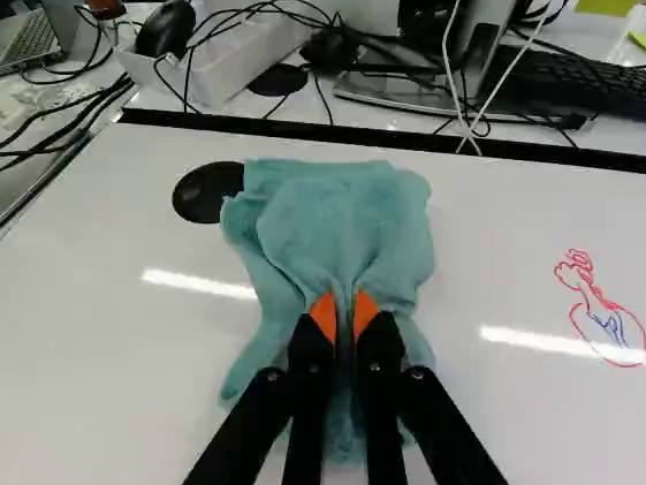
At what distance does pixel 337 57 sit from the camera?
0.40 meters

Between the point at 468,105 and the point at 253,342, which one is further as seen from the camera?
the point at 468,105

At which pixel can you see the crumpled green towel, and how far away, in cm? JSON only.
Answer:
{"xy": [339, 219], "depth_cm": 24.5}

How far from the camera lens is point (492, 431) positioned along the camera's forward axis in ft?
0.53

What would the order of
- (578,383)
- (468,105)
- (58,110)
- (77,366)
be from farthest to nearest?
(58,110), (468,105), (77,366), (578,383)

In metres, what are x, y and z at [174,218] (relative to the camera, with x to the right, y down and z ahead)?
(-0.144, -0.023, 0.280)

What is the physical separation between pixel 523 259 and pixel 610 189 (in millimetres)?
155

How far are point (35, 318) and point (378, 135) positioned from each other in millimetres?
373

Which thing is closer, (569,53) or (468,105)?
(468,105)

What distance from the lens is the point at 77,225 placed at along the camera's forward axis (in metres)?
0.28

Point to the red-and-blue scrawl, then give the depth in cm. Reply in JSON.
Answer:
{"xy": [610, 324], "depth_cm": 19.4}

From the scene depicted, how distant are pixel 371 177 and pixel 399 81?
0.20 meters

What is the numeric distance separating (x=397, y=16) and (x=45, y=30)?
2.642 feet

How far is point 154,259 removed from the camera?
253 mm

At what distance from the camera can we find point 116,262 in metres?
0.25

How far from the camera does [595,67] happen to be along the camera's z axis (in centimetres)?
36.0

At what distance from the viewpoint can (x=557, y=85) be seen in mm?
325

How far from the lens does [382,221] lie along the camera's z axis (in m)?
0.24

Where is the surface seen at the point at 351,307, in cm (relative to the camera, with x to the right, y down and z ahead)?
(2.0, 4.5, 18.8)
